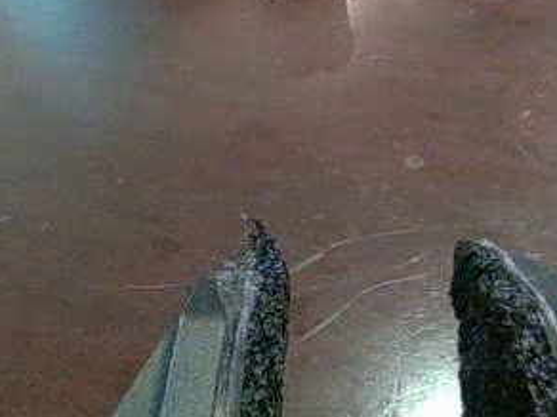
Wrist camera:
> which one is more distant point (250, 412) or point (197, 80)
point (197, 80)
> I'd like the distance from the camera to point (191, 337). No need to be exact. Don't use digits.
eighty-six millimetres
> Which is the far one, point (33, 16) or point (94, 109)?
point (33, 16)
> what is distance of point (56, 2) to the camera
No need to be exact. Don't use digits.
three hundred ninety-five millimetres
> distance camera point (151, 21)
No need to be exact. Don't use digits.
three hundred sixty-four millimetres
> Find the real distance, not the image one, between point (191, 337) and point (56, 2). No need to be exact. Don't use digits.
three hundred forty-eight millimetres
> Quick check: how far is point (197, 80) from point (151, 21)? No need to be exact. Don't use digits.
sixty-eight millimetres
